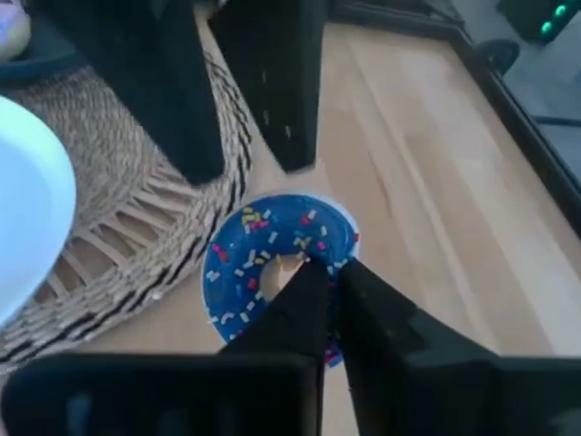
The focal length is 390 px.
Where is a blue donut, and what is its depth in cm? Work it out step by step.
Pixel: (289, 224)
Endpoints: (202, 288), (353, 222)
Size in pixels = √((353 - 202)² + (288 - 222)²) = 165 px
Physical size ≈ 4.4 cm
Distance from the camera = focal length × physical size / size in pixels = 390 × 4.4 / 165 = 10.4 cm
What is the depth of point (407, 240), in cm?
31.1
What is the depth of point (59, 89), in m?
0.300
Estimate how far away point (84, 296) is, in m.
0.218
